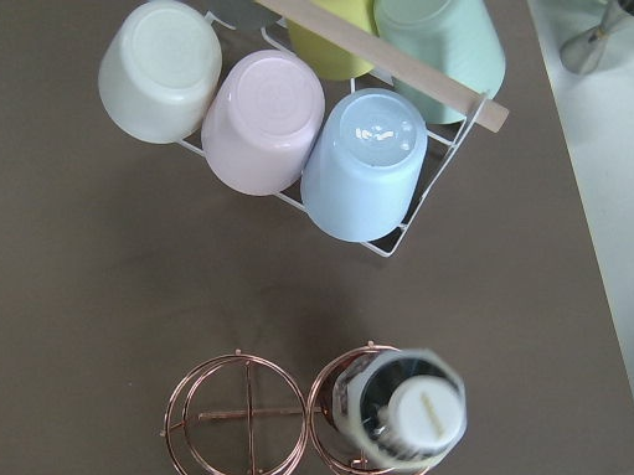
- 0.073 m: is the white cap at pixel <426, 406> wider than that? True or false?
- false
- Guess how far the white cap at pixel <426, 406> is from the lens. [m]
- about 0.308 m
